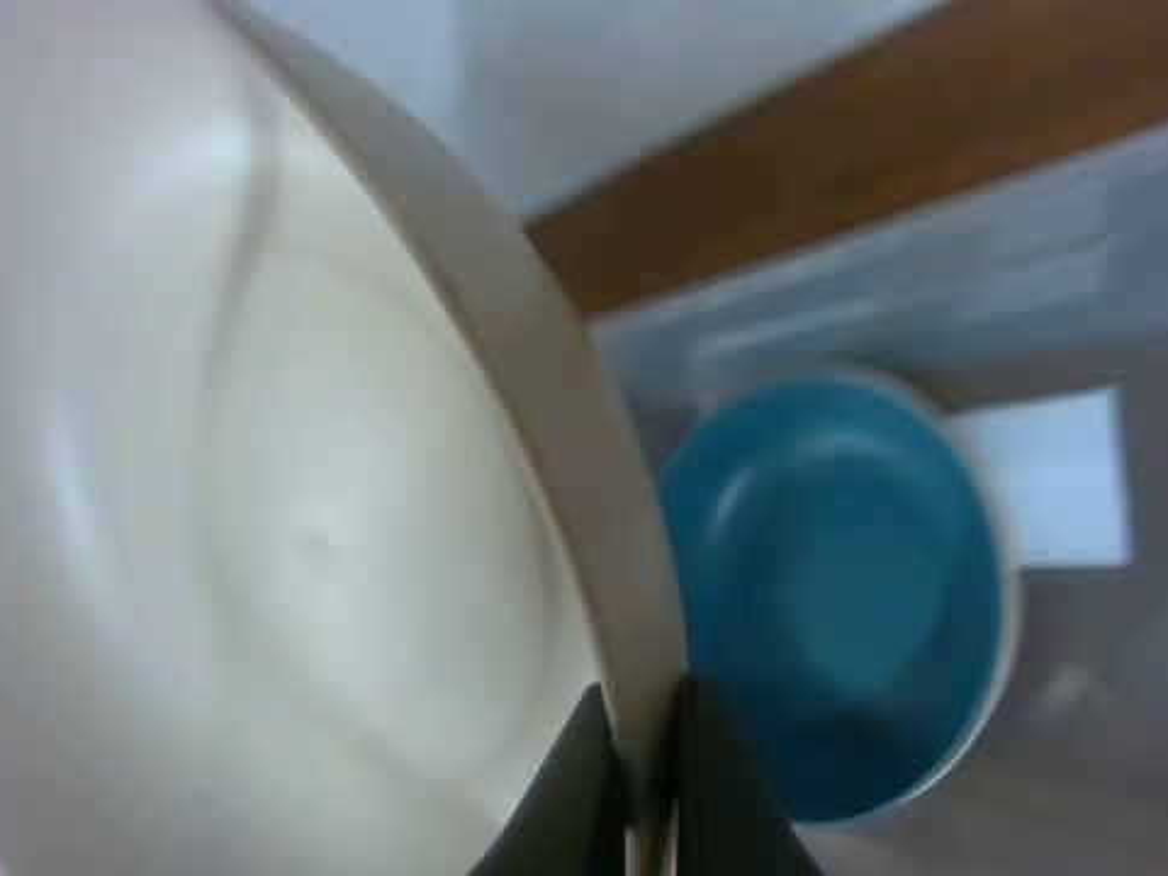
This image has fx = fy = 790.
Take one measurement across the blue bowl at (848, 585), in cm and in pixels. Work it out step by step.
True size ≈ 19.0 cm
Opposite edges: (762, 391), (919, 791)
Size in the image = √((919 - 762)² + (791 - 391)²) = 430 px
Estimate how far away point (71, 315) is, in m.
0.160
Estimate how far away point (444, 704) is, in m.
0.159
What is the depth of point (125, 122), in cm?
13.5
